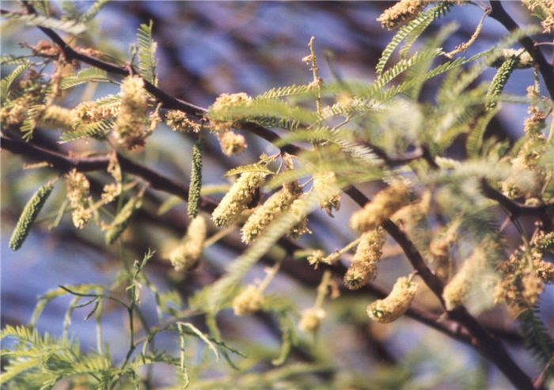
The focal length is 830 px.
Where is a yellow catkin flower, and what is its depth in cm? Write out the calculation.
Pixel: (131, 113)
Edge pixels: (130, 149), (134, 76)
Span in pixels = sqrt((134 - 130)^2 + (149 - 76)^2) = 73 px
Physical span ≈ 3.6 cm
Depth = focal length * physical span / span in pixels = 830 * 3.6 / 73 = 40.9 cm
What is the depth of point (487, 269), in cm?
42.3
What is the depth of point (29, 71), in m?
0.440
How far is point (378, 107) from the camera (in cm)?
41.8
